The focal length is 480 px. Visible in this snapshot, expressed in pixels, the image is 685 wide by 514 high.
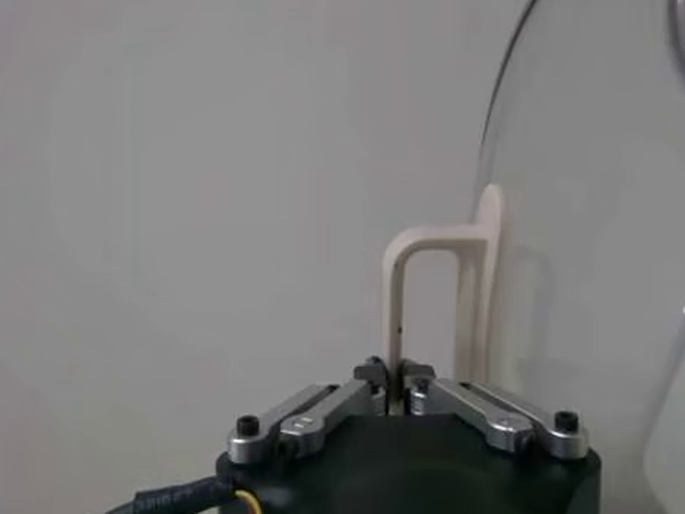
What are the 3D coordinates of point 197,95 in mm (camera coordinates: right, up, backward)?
(-156, 174, -525)

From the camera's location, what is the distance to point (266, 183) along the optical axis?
1.806 feet

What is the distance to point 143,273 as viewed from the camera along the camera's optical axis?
0.600m

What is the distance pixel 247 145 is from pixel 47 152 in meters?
0.232

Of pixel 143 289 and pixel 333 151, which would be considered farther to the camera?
pixel 143 289

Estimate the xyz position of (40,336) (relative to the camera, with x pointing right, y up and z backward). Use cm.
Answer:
(-39.5, -10.4, -64.4)

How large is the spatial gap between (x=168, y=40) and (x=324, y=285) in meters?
0.316

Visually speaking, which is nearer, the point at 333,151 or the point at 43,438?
the point at 333,151

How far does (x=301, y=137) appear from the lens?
530mm

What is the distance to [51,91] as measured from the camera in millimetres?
539

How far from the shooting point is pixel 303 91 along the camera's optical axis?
51.3cm

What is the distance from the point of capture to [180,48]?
51.1cm

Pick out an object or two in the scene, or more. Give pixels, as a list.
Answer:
- clear dome (655, 276)

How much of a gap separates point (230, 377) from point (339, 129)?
350 mm

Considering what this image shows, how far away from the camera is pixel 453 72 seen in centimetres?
48.8

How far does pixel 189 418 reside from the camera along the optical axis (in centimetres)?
66.6

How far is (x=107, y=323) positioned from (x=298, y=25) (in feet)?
1.422

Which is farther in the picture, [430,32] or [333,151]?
[333,151]
